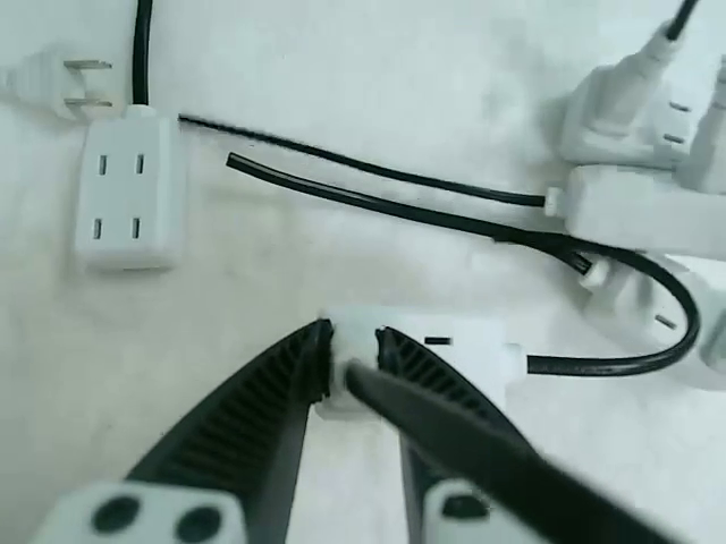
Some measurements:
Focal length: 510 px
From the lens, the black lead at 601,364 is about 15.3 centimetres away.
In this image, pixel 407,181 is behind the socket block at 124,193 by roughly 2.6 centimetres.
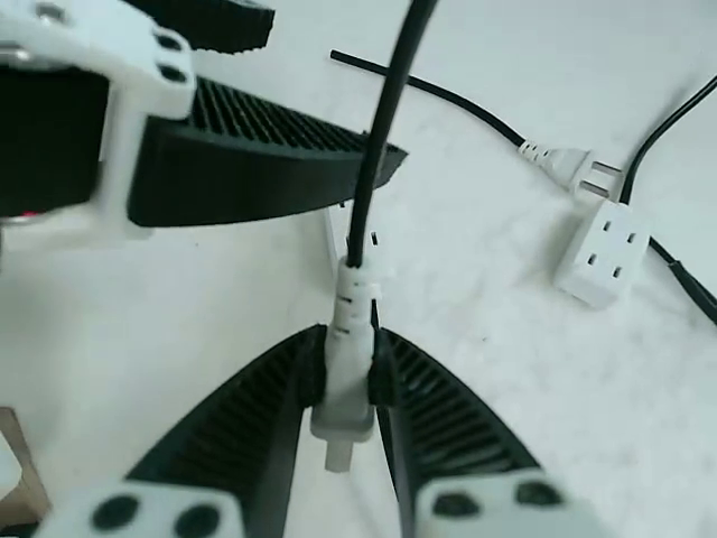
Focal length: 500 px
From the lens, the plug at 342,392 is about 12.3 centimetres away.
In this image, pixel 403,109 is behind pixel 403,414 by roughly 18.7 centimetres.
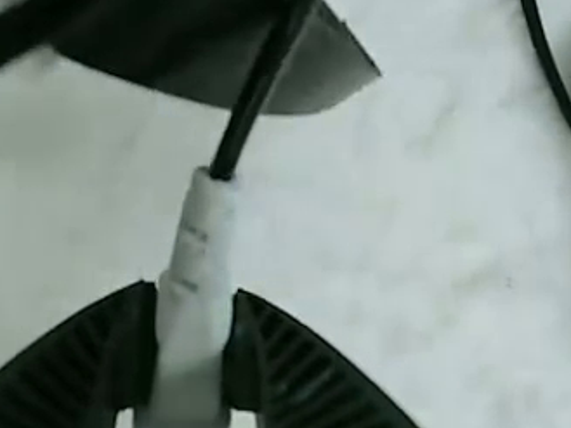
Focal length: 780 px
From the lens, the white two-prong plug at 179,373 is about 12.3 centimetres away.
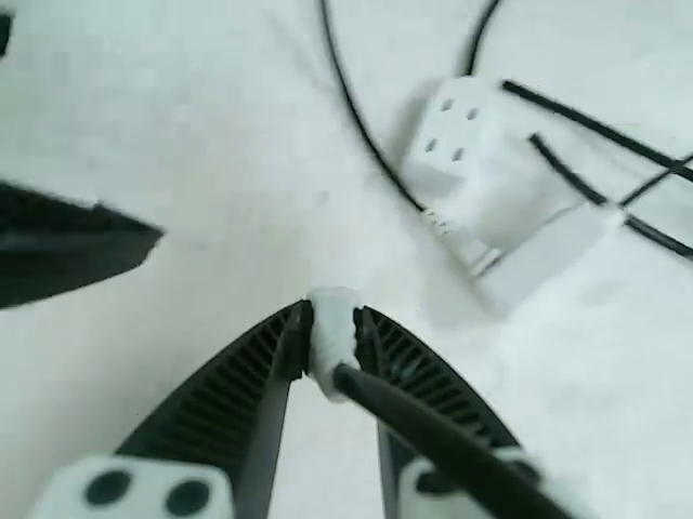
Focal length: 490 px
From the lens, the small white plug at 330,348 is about 12.0 centimetres away.
